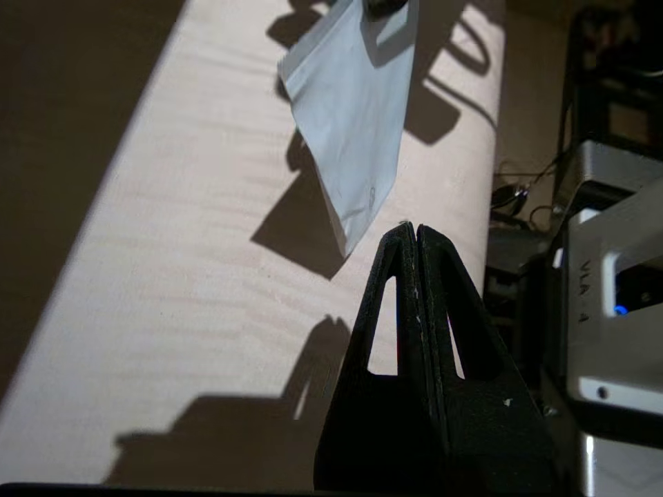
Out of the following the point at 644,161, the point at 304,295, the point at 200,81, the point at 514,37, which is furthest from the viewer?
the point at 514,37

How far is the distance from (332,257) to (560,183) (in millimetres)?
387

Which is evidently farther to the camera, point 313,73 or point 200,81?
point 200,81

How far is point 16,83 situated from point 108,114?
0.042 meters

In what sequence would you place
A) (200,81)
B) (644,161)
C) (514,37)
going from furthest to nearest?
(514,37) > (644,161) > (200,81)

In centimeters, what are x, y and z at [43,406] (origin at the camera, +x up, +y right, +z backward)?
(-6.3, -11.3, -18.8)

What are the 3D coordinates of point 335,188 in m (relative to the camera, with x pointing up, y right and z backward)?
(0.021, 0.002, -0.158)

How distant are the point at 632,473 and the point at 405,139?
35.3 cm

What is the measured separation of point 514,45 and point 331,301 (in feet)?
4.638

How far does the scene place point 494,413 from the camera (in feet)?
0.235

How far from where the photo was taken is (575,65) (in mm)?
529

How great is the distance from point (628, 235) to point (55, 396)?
1.381 ft

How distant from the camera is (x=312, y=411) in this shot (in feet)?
0.677

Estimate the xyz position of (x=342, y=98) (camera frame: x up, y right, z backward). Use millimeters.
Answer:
(48, 4, -145)

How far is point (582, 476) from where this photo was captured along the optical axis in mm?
361

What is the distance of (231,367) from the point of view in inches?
8.11

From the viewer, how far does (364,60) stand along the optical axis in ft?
0.488

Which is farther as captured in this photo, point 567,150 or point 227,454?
point 567,150

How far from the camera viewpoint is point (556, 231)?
1.590 ft

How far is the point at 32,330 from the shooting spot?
0.645 feet

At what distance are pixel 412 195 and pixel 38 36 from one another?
0.206 m

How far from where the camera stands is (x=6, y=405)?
186mm
